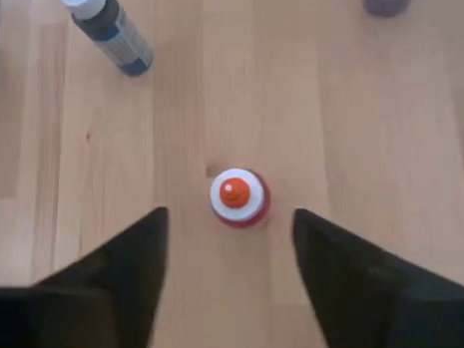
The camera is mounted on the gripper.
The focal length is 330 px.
Q: Need to align with the bottle at 100,19: what's my horizontal and vertical correction?
A: left 0.083 m / up 0.078 m
Q: Along the approach vector, what's the offset from the TCP to the bottle at 100,19?
A: approx. 0.156 m
